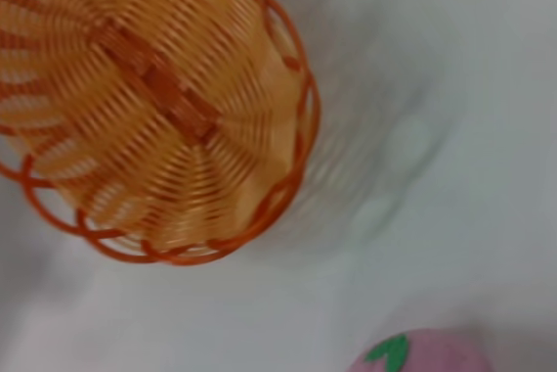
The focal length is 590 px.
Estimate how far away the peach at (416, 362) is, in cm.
18.1
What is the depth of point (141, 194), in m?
0.241
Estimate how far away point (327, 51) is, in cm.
24.4
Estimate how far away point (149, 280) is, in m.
0.253
